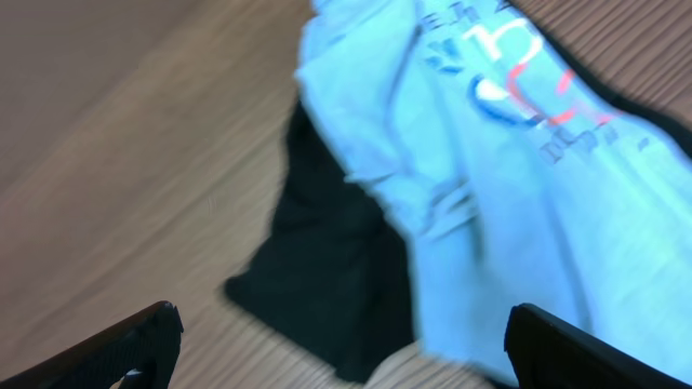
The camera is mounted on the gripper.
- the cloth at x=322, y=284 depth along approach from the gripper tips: 0.157 m
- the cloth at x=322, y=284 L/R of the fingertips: left
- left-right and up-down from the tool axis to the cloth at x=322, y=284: left: 0.017 m, down: 0.115 m
